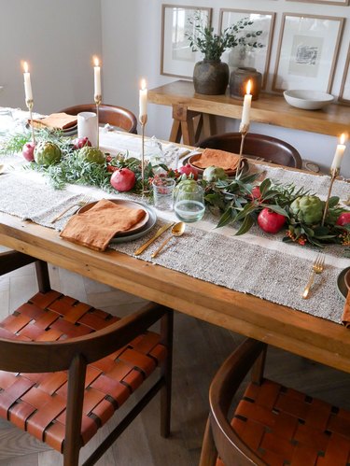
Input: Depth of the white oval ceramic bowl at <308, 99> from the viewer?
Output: about 3.93 m
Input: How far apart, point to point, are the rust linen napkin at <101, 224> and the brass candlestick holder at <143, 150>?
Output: about 0.36 m
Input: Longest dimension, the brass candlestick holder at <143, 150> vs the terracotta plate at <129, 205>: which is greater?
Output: the brass candlestick holder
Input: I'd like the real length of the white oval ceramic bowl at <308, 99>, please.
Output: about 0.28 m
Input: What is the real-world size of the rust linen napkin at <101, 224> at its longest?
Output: about 0.27 m
